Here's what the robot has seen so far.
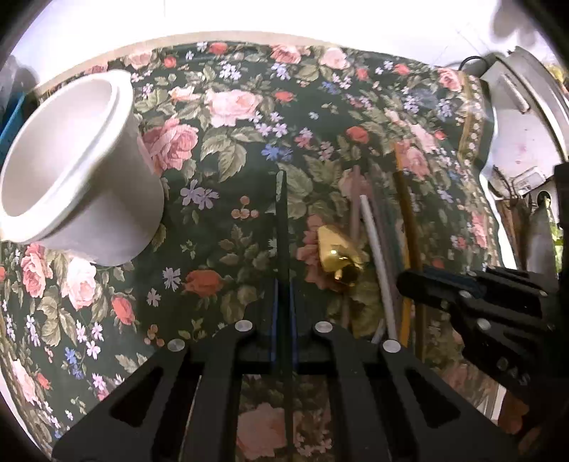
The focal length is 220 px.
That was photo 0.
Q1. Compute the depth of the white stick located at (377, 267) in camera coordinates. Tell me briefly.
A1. Estimated at 16.2cm.

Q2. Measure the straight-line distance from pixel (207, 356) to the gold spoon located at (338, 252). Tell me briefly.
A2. Just about 11.3cm.

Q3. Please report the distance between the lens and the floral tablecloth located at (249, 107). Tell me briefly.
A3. Its depth is about 18.2cm.

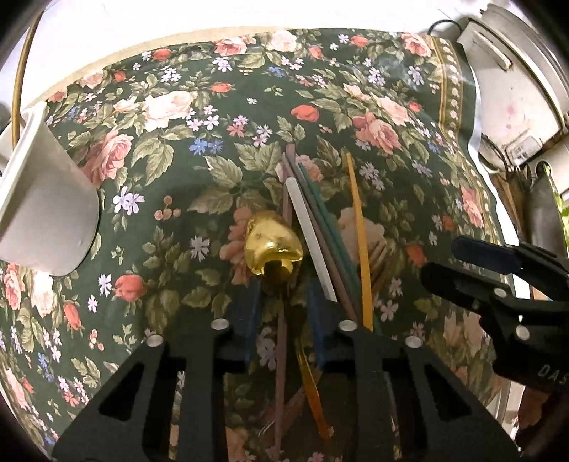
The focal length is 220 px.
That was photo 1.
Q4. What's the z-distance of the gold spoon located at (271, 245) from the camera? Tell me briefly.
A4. Roughly 11.7cm from the viewpoint.

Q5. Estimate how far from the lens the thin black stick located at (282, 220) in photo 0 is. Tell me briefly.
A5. 13.7cm.

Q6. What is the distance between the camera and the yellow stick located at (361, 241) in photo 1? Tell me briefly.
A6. Roughly 13.7cm from the viewpoint.

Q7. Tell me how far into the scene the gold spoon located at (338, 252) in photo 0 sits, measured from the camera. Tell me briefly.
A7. 15.2cm.

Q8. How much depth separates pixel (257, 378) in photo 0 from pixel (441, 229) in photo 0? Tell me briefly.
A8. Estimated 6.7cm.

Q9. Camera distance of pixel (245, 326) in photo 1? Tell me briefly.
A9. Roughly 7.8cm from the viewpoint.

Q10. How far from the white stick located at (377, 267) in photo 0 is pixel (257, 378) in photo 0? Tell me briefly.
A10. Around 12.2cm.

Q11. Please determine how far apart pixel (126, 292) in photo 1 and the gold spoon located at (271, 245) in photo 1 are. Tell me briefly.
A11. Close to 9.8cm.

